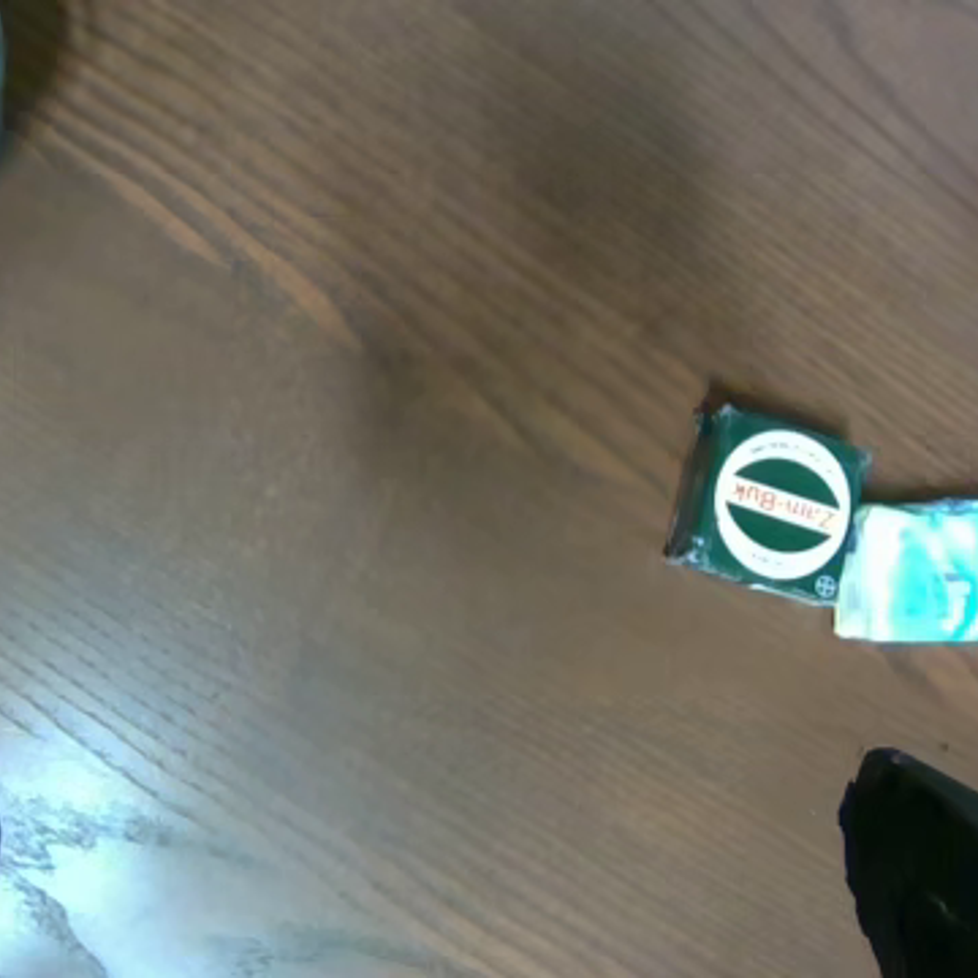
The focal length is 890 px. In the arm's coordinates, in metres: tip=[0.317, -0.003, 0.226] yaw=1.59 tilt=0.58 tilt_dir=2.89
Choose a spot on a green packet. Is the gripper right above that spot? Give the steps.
Green packet: pixel (770, 490)
Going straight down, the gripper lands at: (297, 645)
Gap right in the picture ≈ 0.173 m
Gap up in the picture ≈ 0.060 m
Picture right, in the arm's axes = (cos(yaw), sin(yaw)) = (cos(1.59), sin(1.59)) = (-0.019, 1.000)
Picture up, in the arm's axes = (-sin(yaw), cos(yaw)) = (-1.000, -0.019)
Move = gap right × picture right + gap up × picture up = 0.173 × (-0.019, 1.000) + 0.060 × (-1.000, -0.019) = (-0.063, 0.172) m
New position = tip + move = (0.317, -0.003) + (-0.063, 0.172) = (0.254, 0.169) m
Length of the move = √((-0.063)² + 0.172²) = 0.183 m
Lined up (within 0.02 m)? 0.183 ≥ 0.02, so no
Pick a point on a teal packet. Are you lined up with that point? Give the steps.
Teal packet: pixel (938, 582)
Going straight down, the gripper lands at: (297, 645)
Gap right in the picture ≈ 0.240 m
Gap up in the picture ≈ 0.025 m
Picture right, in the arm's axes = (cos(yaw), sin(yaw)) = (cos(1.59), sin(1.59)) = (-0.019, 1.000)
Picture up, in the arm's axes = (-sin(yaw), cos(yaw)) = (-1.000, -0.019)
Move = gap right × picture right + gap up × picture up = 0.240 × (-0.019, 1.000) + 0.025 × (-1.000, -0.019) = (-0.030, 0.240) m
New position = tip + move = (0.317, -0.003) + (-0.030, 0.240) = (0.287, 0.237) m
Length of the move = √((-0.030)² + 0.240²) = 0.242 m
Lined up (within 0.02 m)? 0.242 ≥ 0.02, so no
